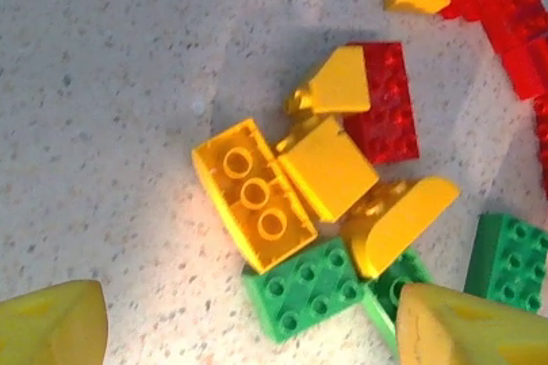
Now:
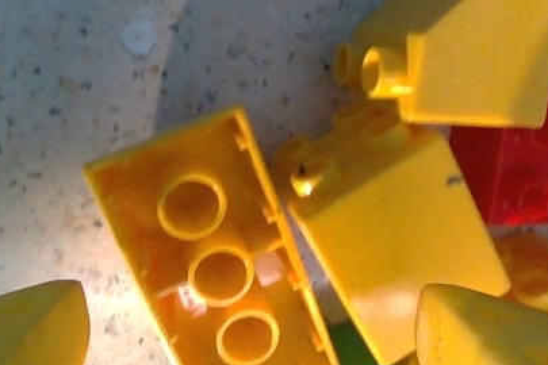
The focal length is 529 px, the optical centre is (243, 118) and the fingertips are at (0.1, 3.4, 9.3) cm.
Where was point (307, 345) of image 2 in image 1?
[300, 226]
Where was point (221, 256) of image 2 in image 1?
[252, 185]
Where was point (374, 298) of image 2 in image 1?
[322, 187]
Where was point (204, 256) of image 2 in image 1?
[246, 185]
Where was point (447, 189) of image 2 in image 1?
[338, 136]
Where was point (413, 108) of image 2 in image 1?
[317, 107]
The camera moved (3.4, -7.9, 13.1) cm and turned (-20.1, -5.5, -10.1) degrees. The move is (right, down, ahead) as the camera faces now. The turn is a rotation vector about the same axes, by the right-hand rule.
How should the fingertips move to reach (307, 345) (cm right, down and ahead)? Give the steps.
Same point in image 1: (300, 226)
Lens distortion: small
Without the rotation = (300, 226) rotated by (20.1, 5.5, 10.1) degrees = (348, 52)
Disparity in y = 52 - 345 = -293 px
Pixels from centre = 52 - 118 = -66 px
Depth = (focal length * move down - pixels from centre * move ahead) / disparity = (529 * (-7.9) - (-66) * 13.1) / (-293) = (-4179.1 - (-864.6)) / (-293) = -3314.5 / (-293) = 11.3 cm
Right of the camera = (x - centre x) * depth / focal length = (307 - 243) * 11.3 / 529 = 1.4 cm
Down from the camera = (y - centre y) * depth / focal length = (345 - 118) * 11.3 / 529 = 4.8 cm
From the fingertips = (right, down, depth) - fingertips = (1.4, 4.8, 11.3) - (0.1, 3.4, 9.3) = (1.3, 1.4, 2.0) cm
Between the fingers? no
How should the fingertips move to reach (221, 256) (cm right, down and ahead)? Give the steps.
Same point in image 1: (252, 185)
Lens distortion: small
Without the rotation = (252, 185) rotated by (20.1, 5.5, 10.1) degrees = (308, 3)
Disparity in y = 3 - 256 = -253 px
Pixels from centre = 3 - 118 = -115 px
Depth = (focal length * move down - pixels from centre * move ahead) / disparity = (529 * (-7.9) - (-115) * 13.1) / (-253) = (-4179.1 - (-1506.5)) / (-253) = -2672.6 / (-253) = 10.6 cm
Right of the camera = (x - centre x) * depth / focal length = (221 - 243) * 10.6 / 529 = -0.4 cm
Down from the camera = (y - centre y) * depth / focal length = (256 - 118) * 10.6 / 529 = 2.8 cm
From the fingertips = (right, down, depth) - fingertips = (-0.4, 2.8, 10.6) - (0.1, 3.4, 9.3) = (-0.5, -0.6, 1.3) cm
Between the fingers? maybe
